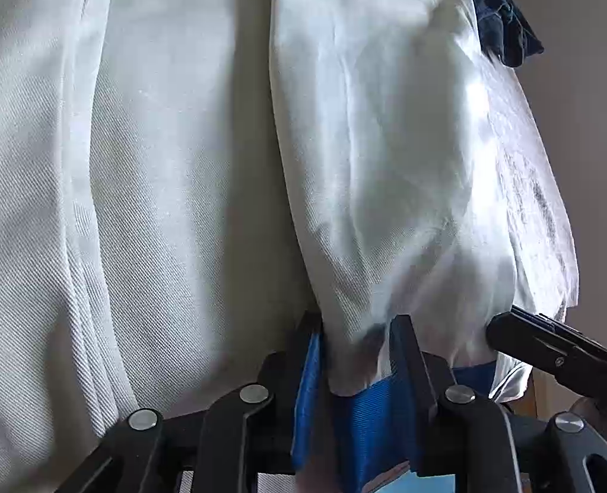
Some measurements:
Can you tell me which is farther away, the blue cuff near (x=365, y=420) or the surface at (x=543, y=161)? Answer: The surface at (x=543, y=161)
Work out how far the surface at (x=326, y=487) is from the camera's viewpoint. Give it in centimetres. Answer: 12.8 centimetres
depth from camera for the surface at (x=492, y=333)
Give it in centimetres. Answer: 16.0 centimetres
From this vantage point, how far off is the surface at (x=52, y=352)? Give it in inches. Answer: 3.1 inches
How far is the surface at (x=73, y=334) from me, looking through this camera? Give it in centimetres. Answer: 7.8 centimetres
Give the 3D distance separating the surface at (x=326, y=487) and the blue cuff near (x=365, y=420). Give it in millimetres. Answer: 36 millimetres
